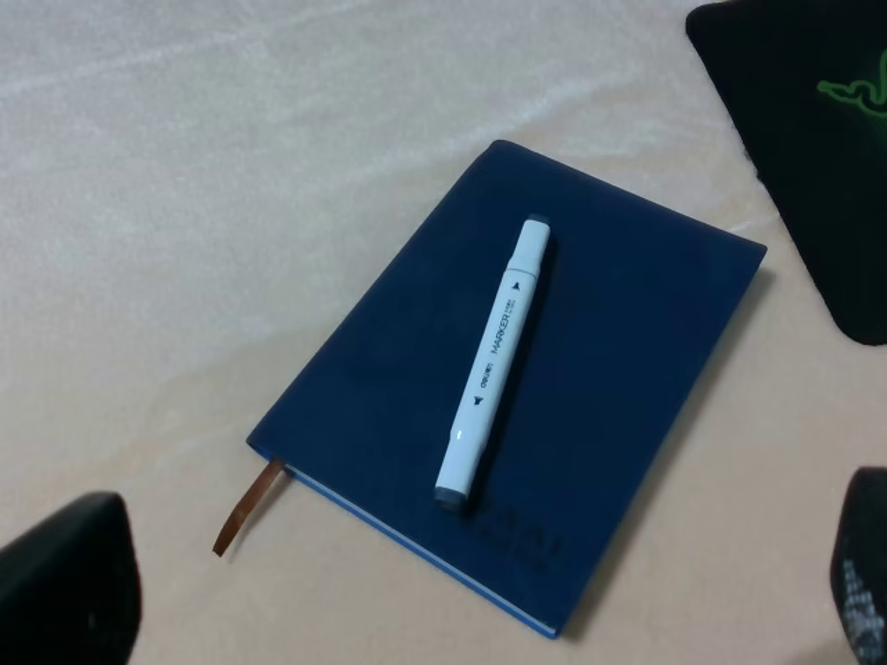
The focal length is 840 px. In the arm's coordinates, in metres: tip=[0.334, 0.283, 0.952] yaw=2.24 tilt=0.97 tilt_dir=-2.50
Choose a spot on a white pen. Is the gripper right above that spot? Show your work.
White pen: at (473, 423)
Spot straight below the gripper: below the picture
Gap right in the picture ≈ 0.014 m
Gap up in the picture ≈ 0.114 m
Picture right, in the arm's axes = (cos(yaw), sin(yaw)) = (cos(2.24), sin(2.24)) = (-0.620, 0.784)
Picture up, in the arm's axes = (-sin(yaw), cos(yaw)) = (-0.784, -0.620)
Move = gap right × picture right + gap up × picture up = 0.014 × (-0.620, 0.784) + 0.114 × (-0.784, -0.620) = (-0.098, -0.060) m
Target = tip + move = (0.334, 0.283) + (-0.098, -0.060) = (0.236, 0.223) m
Length of the move = √((-0.098)² + (-0.060)²) = 0.115 m
Lined up (within 0.02 m)? 0.115 ≥ 0.02, so no
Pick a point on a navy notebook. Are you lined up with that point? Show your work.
Navy notebook: at (642, 284)
Spot straight below the gripper: below the picture
Gap right in the picture ≈ 0.095 m
Gap up in the picture ≈ 0.191 m
Picture right, in the arm's axes = (cos(yaw), sin(yaw)) = (cos(2.24), sin(2.24)) = (-0.620, 0.784)
Picture up, in the arm's axes = (-sin(yaw), cos(yaw)) = (-0.784, -0.620)
Move = gap right × picture right + gap up × picture up = 0.095 × (-0.620, 0.784) + 0.191 × (-0.784, -0.620) = (-0.209, -0.044) m
Target = tip + move = (0.334, 0.283) + (-0.209, -0.044) = (0.125, 0.239) m
Length of the move = √((-0.209)² + (-0.044)²) = 0.214 m
Lined up (within 0.02 m)? 0.214 ≥ 0.02, so no
